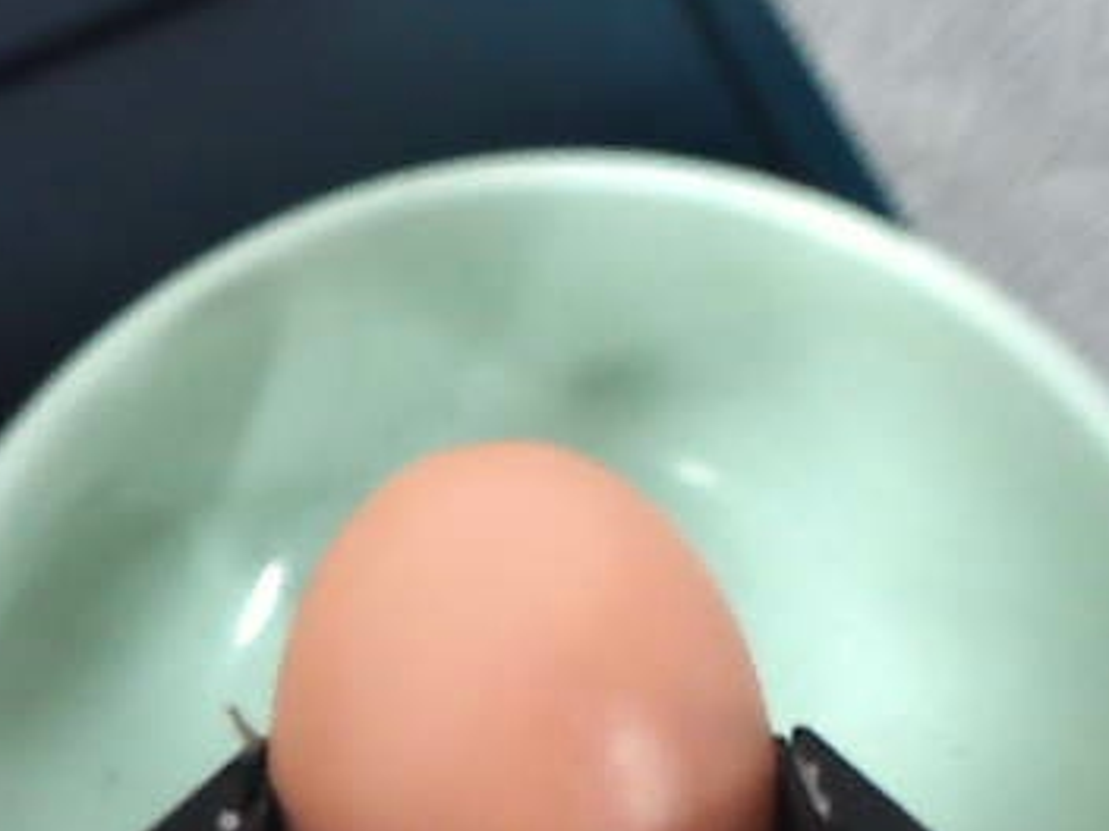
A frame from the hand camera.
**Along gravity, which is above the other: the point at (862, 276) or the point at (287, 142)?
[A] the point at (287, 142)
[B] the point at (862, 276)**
B

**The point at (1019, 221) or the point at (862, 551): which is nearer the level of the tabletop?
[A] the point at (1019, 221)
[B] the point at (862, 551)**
A

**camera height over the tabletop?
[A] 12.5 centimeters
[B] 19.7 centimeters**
B

